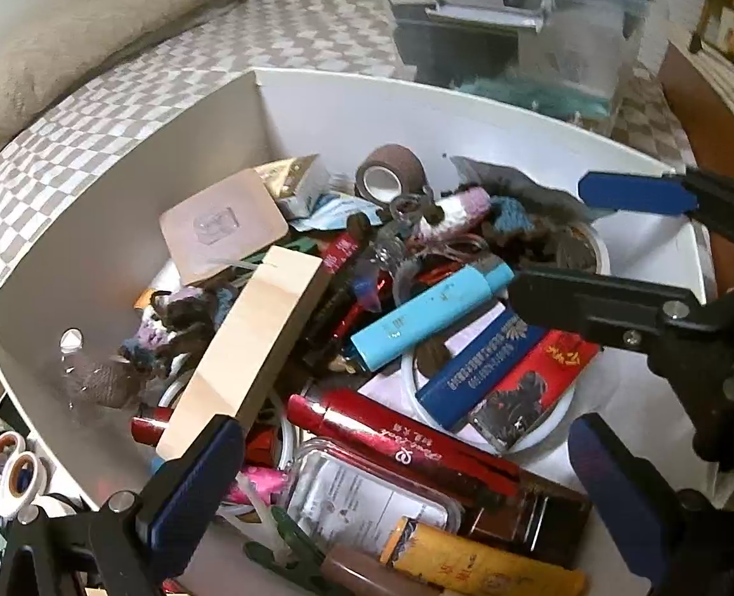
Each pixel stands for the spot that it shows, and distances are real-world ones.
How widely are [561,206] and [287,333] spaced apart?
15.9 cm

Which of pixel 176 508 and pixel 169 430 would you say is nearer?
pixel 176 508

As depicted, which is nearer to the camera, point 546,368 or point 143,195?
point 546,368

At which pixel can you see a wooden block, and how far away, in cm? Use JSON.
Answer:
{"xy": [243, 346], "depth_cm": 17.4}

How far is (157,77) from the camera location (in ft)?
1.816

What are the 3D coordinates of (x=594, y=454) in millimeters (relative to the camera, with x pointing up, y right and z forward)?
(-42, 61, 86)

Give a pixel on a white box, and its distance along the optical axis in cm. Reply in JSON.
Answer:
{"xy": [108, 227], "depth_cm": 20.0}

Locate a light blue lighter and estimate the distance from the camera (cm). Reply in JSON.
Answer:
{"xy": [431, 312], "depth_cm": 17.2}

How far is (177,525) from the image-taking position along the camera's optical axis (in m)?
0.070

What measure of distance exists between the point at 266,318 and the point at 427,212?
0.106 metres

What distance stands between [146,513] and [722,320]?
137 mm

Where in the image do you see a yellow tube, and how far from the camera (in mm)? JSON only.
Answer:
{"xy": [483, 569], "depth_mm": 111}

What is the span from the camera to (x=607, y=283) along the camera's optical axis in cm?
8.7

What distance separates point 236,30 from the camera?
26.50 inches

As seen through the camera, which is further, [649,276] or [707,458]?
[649,276]

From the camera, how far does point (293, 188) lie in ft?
0.812

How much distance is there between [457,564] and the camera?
0.113 meters

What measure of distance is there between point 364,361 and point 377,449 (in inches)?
1.57

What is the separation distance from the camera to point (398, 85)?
221 mm

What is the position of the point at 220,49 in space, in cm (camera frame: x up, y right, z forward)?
(47.9, -29.4, 60.5)

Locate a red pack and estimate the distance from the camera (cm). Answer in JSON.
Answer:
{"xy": [557, 364], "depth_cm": 15.0}

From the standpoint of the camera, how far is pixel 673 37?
0.491 meters
